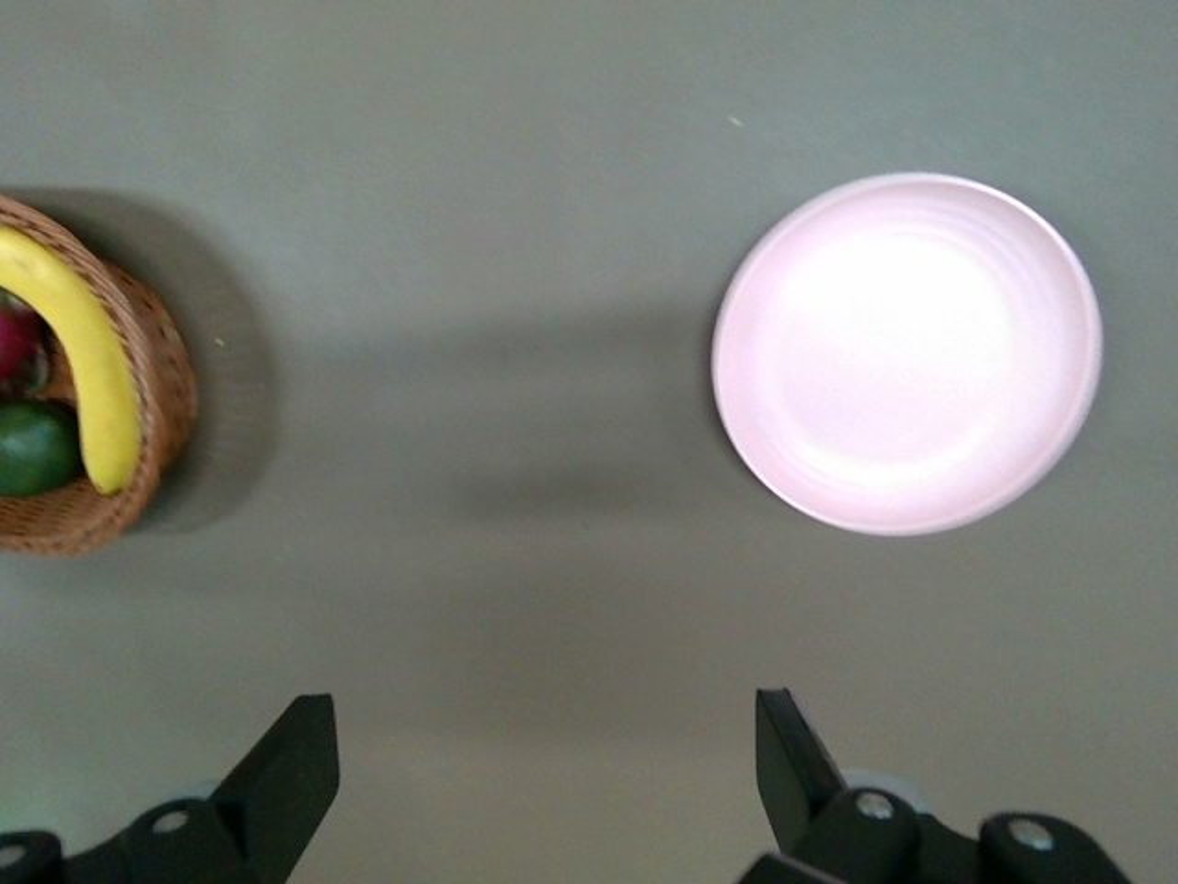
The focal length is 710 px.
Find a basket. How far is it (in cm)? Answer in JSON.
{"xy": [70, 520], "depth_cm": 50.5}
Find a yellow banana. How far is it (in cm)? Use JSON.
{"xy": [34, 275], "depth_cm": 43.4}
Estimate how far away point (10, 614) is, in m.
0.61
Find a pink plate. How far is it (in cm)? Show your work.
Pixel: (906, 358)
Edges: (713, 353), (1099, 353)
Size in pixels = 1099 - 713 = 386 px
True size ≈ 20.2 cm
Distance = focal length · true size / size in pixels = 710 · 20.2 / 386 = 37.2 cm
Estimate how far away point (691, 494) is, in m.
0.46
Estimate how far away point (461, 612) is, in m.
0.52
